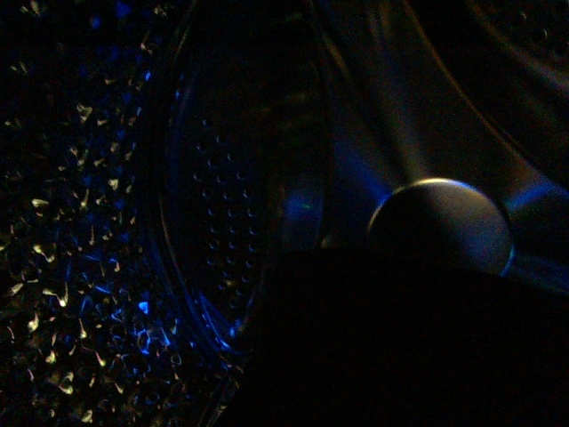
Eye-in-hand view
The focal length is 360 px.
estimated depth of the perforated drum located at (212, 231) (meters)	0.36
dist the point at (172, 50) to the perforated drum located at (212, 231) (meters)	0.17
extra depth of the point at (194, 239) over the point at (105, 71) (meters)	0.10
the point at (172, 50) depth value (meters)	0.29
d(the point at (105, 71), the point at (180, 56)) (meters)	0.06
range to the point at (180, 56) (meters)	0.30
